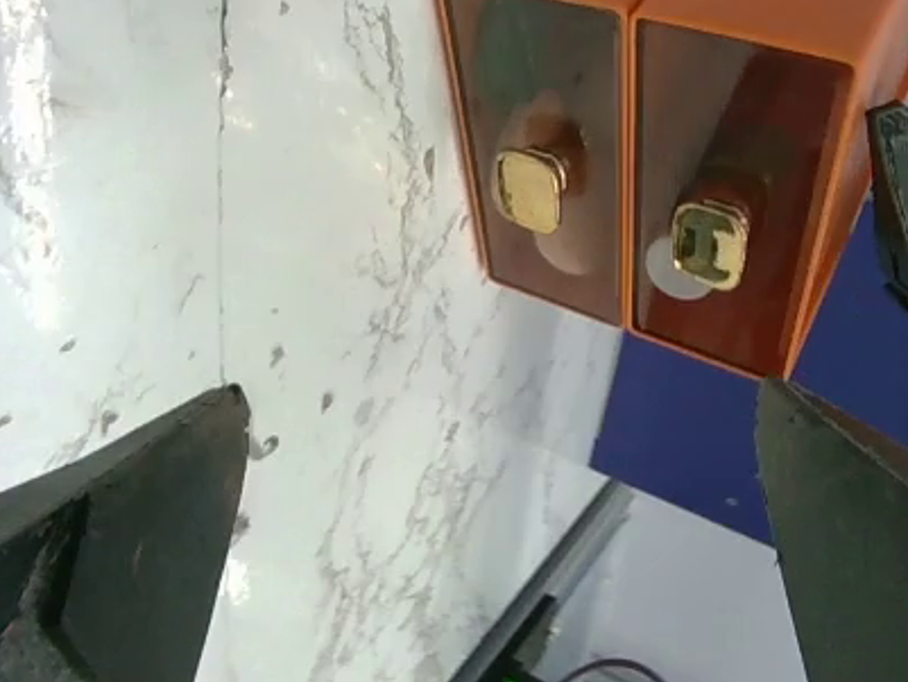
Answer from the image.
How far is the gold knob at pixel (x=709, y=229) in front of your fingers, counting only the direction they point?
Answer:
0.13 metres.
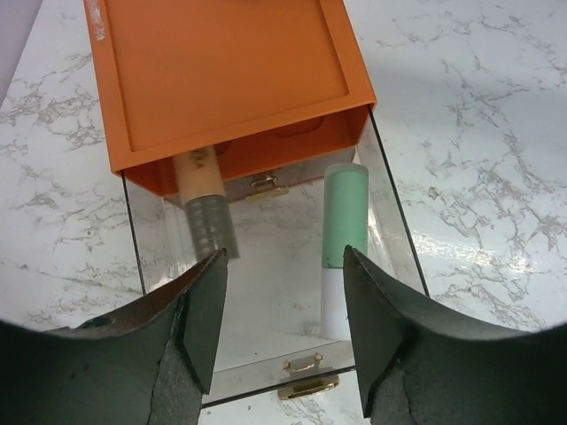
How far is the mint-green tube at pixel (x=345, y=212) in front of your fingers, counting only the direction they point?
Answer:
0.07 metres.
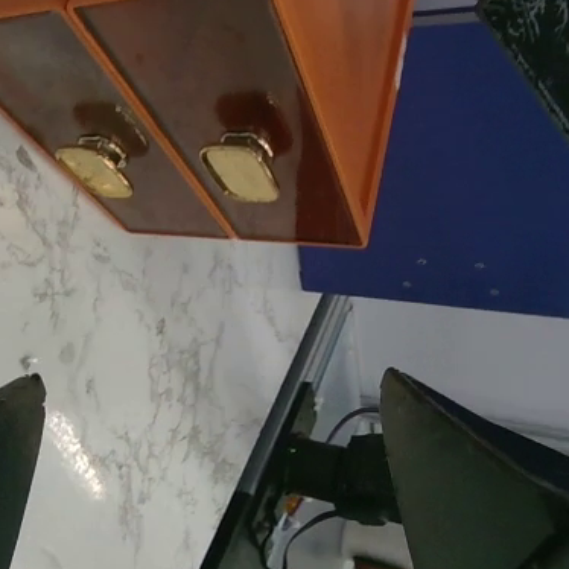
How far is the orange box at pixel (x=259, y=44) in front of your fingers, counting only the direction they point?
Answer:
0.10 metres.
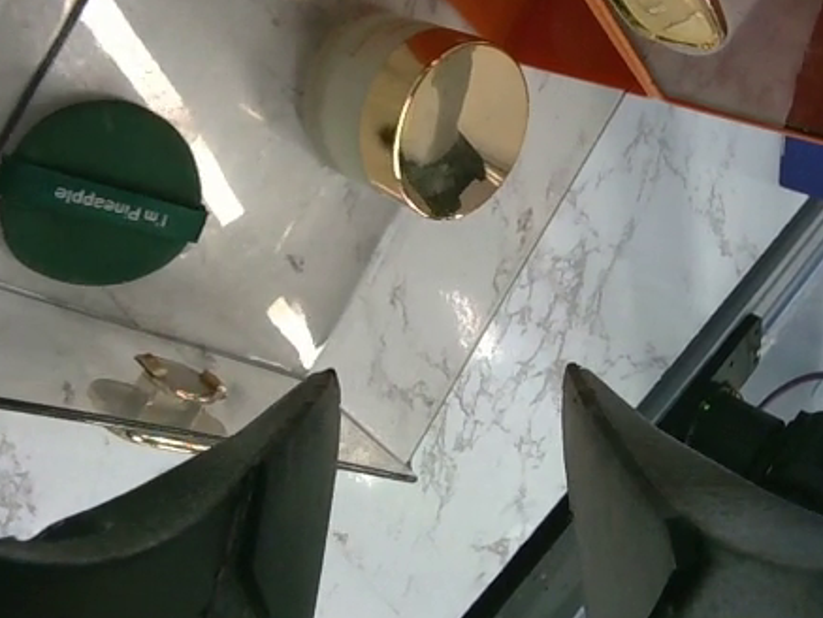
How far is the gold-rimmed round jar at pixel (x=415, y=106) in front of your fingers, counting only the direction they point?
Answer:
0.09 metres.
